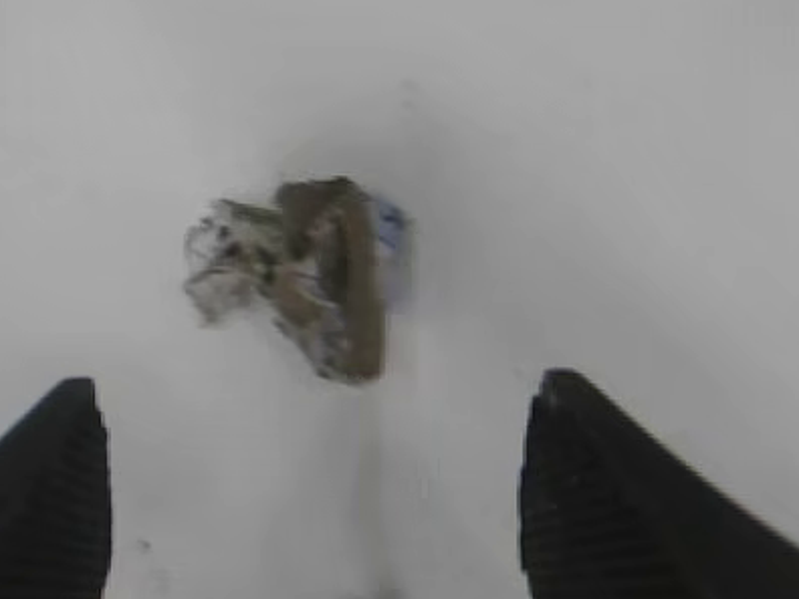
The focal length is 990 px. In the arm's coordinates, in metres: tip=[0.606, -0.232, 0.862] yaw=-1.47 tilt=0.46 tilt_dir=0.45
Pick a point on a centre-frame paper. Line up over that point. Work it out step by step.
Centre-frame paper: at (311, 271)
Spot straight below the gripper: (352, 341)
Error right in the image ≈ -0.007 m
Error up in the image ≈ 0.013 m
Image right, in the arm's axes = (cos(yaw), sin(yaw)) = (cos(-1.47), sin(-1.47)) = (0.101, -0.995)
Image up, in the arm's axes = (-sin(yaw), cos(yaw)) = (0.995, 0.101)
Move = error right × image right + error up × image up = -0.007 × (0.101, -0.995) + 0.013 × (0.995, 0.101) = (0.012, 0.008) m
New position = tip + move = (0.606, -0.232) + (0.012, 0.008) = (0.618, -0.224) m
Distance to move = √(0.012² + 0.008²) = 0.014 m
Lined up already (within 0.02 m)? 0.014 < 0.02, so yes
